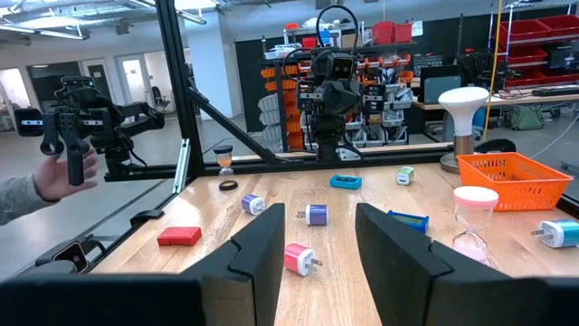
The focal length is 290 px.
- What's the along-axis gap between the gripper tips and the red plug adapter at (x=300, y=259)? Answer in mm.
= 205
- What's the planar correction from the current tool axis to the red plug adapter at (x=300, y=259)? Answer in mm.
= right by 2; down by 186
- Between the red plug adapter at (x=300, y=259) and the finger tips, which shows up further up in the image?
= the finger tips
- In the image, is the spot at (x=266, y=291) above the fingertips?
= no
